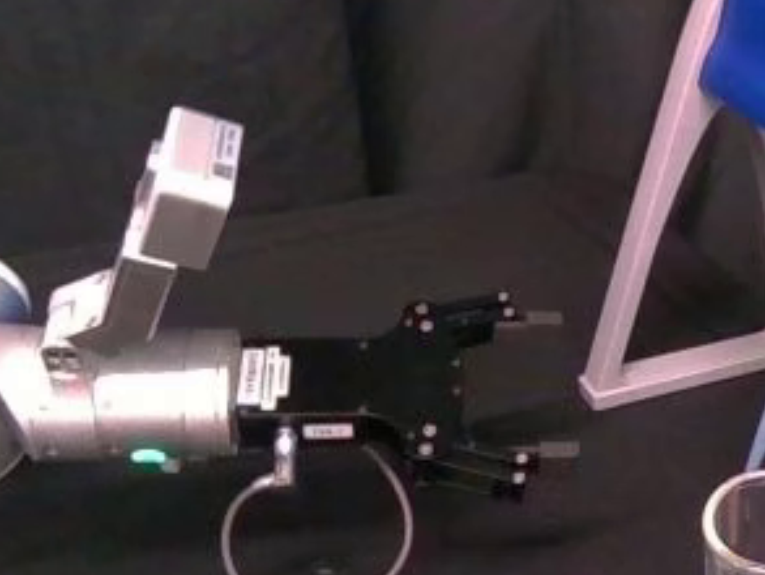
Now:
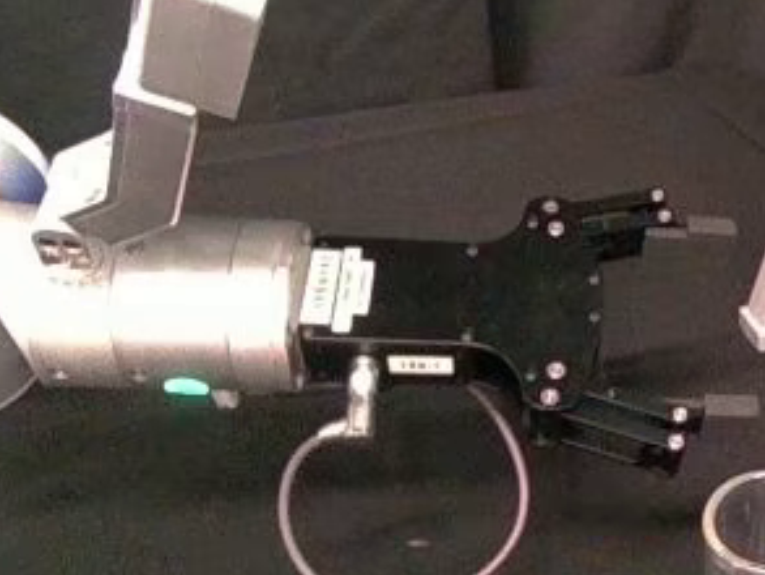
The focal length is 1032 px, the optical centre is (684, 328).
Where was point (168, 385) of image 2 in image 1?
[135, 455]
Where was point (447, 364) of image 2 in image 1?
[348, 430]
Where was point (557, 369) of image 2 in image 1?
[430, 429]
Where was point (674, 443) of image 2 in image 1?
[518, 478]
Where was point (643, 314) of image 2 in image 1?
[501, 385]
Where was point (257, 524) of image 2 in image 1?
[198, 558]
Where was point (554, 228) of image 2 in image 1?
[425, 325]
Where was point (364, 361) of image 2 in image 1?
[285, 431]
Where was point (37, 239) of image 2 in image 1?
[45, 353]
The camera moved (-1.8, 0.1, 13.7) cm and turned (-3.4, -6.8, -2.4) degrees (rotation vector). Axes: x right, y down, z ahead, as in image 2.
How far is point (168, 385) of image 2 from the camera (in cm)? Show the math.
In image 1: (135, 455)
Lens distortion: small
Corrected for the turn = (135, 455) rotated by (3.4, 6.8, 2.4) degrees = (282, 369)
Shift in x = 282 − 168 = 114 px
Pixels from centre = 282 − 684 = -402 px
Depth = (focal length × move right − pixels from centre × move ahead) / shift = (1032 × (-1.8) − (-402) × 13.7) / 114 = (-1857.6 − (-5507.4)) / 114 = 3649.8 / 114 = 32.0 cm
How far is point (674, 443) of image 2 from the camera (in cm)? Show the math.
In image 1: (518, 478)
Lens distortion: small
Corrected for the turn = (518, 478) rotated by (3.4, 6.8, 2.4) degrees = (638, 410)
Shift in x = 638 − 674 = -36 px
Pixels from centre = 638 − 684 = -46 px
Depth = (focal length × move right − pixels from centre × move ahead) / shift = (1032 × (-1.8) − (-46) × 13.7) / (-36) = (-1857.6 − (-630.2)) / (-36) = -1227.4 / (-36) = 34.1 cm
